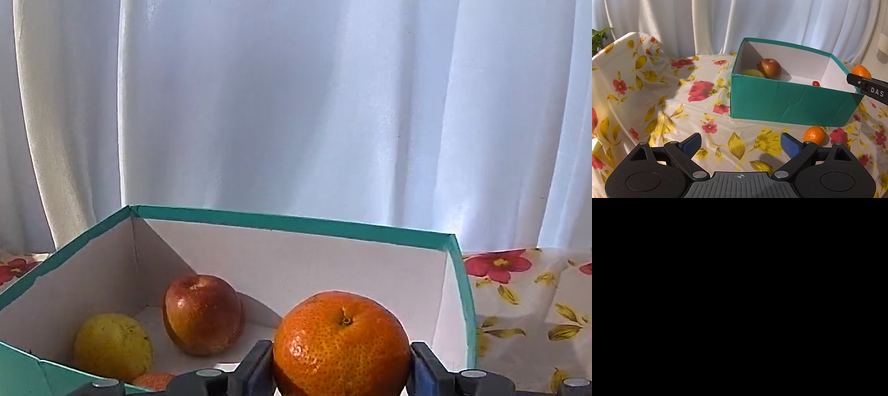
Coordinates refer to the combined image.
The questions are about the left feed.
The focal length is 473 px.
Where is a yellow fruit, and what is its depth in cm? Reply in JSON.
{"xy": [113, 344], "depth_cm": 31.5}
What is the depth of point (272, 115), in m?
0.481
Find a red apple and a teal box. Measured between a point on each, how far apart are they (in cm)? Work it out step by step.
Red apple: at (203, 313), depth: about 35.9 cm
Teal box: at (49, 371), depth: about 20.2 cm
Offset in the image plane: about 4.2 cm
Depth offset = 35.9 - 20.2 = 15.7 cm
Total distance = sqrt(offset in the image plane^2 + depth offset^2) = sqrt(4.2^2 + 15.7^2) = 16.3 cm
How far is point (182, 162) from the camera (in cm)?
49.0
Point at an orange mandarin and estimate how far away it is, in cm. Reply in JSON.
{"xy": [340, 356], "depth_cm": 11.9}
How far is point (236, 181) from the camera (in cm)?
51.0
